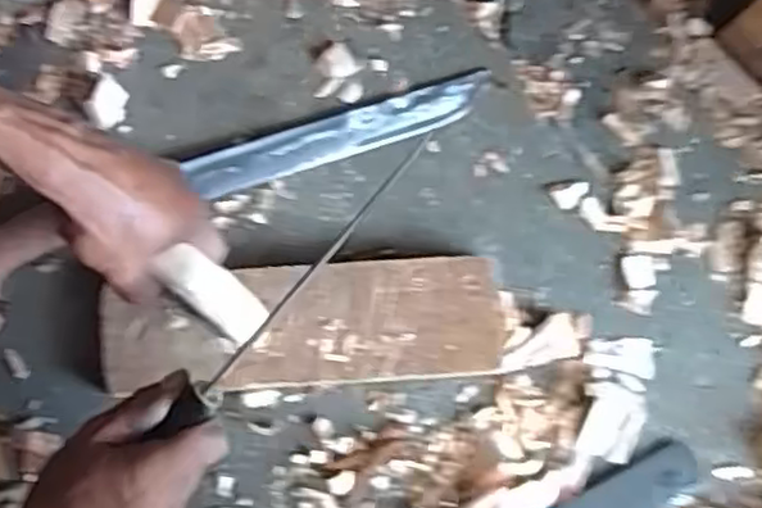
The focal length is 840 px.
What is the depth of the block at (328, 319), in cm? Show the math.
Opposite edges: (99, 336), (505, 313)
Actual span ≈ 28.8 cm
Span in the image = √((505 − 99)² + (336 − 313)²) = 407 px
Distance = focal length × actual span ÷ span in the image = 840 × 28.8 ÷ 407 = 59.4 cm
